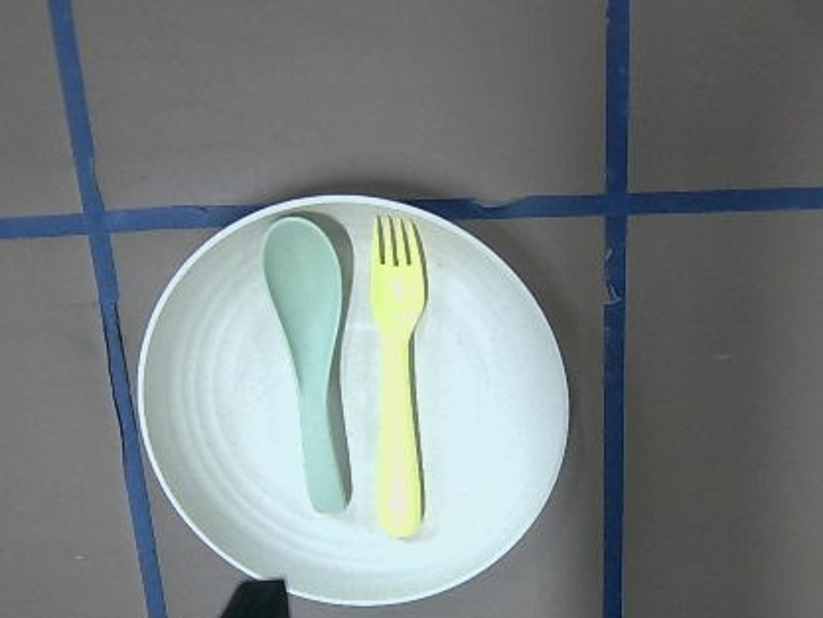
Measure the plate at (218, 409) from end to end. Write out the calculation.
Real size ≈ 19.8 cm
Edges: (139, 400), (567, 400)
Size in the image = 567 - 139 = 428 px
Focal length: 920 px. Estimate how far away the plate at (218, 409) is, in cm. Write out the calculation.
Depth = focal length · real size / size in the image = 920 · 19.8 / 428 = 42.6 cm
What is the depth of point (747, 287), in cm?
42.8
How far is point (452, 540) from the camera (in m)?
0.461
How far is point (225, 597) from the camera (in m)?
0.486
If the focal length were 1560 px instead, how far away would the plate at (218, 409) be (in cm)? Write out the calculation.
Depth = focal length · real size / size in the image = 1560 · 19.8 / 428 = 72.2 cm
